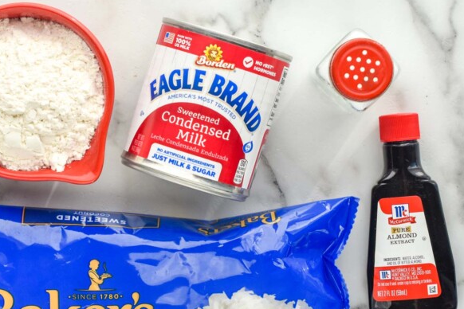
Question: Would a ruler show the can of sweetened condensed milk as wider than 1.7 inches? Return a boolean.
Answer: true

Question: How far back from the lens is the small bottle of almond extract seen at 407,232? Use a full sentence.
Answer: The z-distance from the camera to the small bottle of almond extract seen at 407,232 is 19.5 inches.

